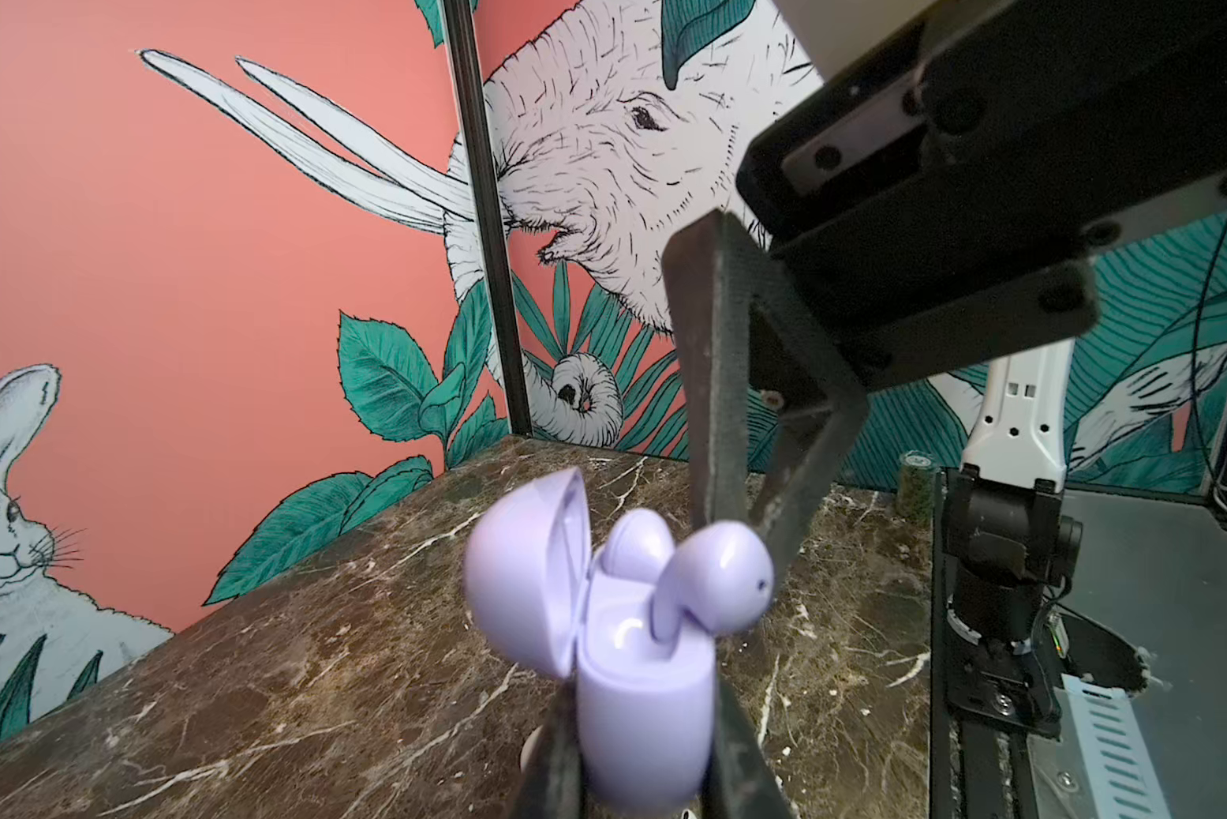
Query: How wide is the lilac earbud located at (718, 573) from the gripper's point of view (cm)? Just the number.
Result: 1.8
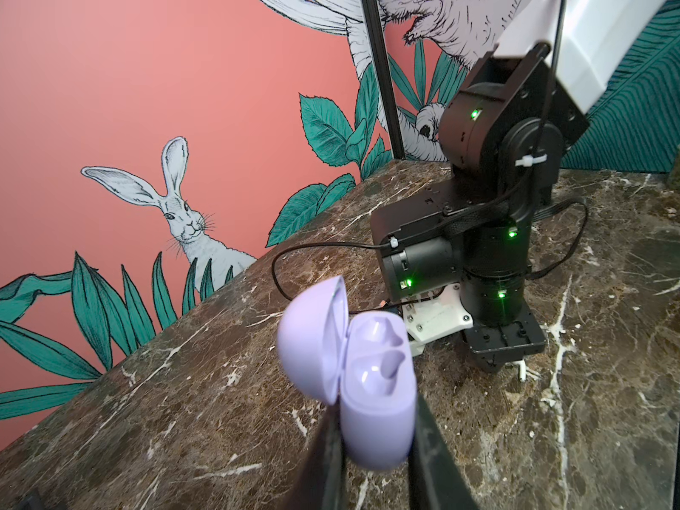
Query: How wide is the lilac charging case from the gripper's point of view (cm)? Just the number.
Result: 2.9
